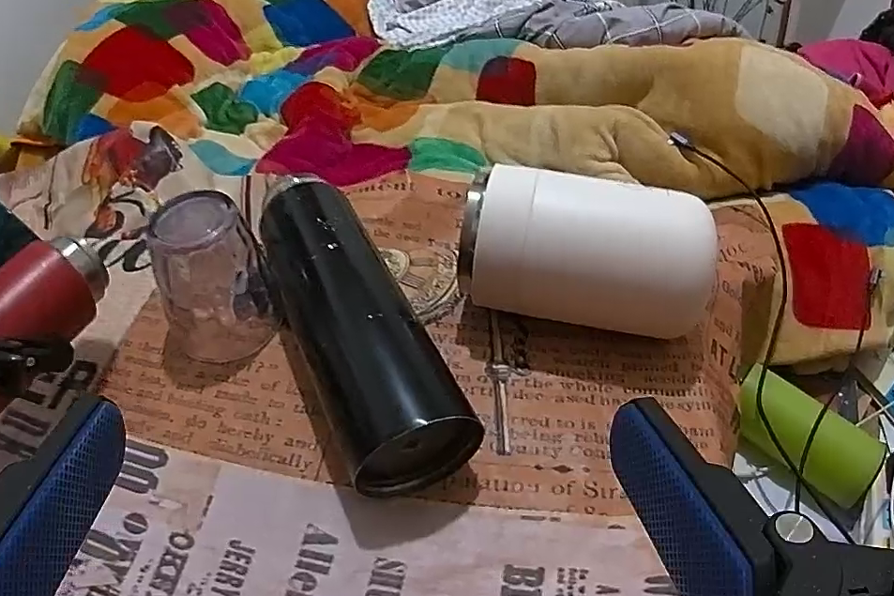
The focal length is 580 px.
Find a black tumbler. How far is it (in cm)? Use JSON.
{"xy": [403, 423], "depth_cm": 22.8}
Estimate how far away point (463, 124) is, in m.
0.691
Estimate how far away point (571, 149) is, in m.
0.604
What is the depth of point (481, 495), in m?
0.257
